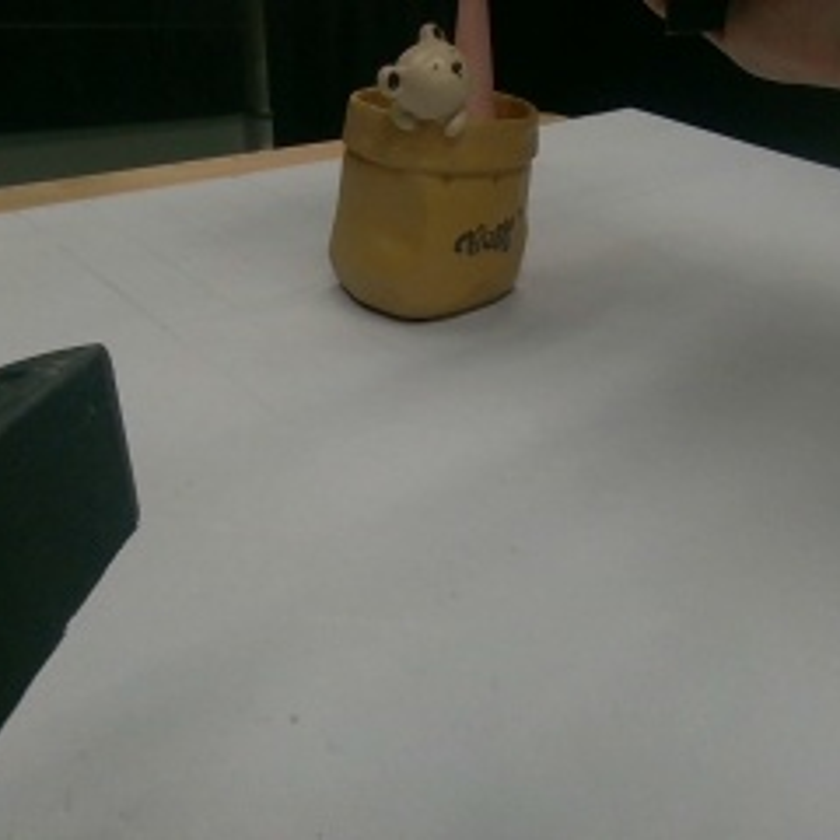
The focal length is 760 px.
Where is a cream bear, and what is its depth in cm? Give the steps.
Position in the image: (425, 82)
Opposite edges: (379, 80), (467, 80)
Apparent size = 467 - 379 = 88 px
Physical size ~ 3.0 cm
Distance from the camera = focal length * physical size / apparent size = 760 * 3.0 / 88 = 25.9 cm
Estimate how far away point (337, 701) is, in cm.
16.3
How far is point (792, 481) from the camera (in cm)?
24.4
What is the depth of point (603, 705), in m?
0.167
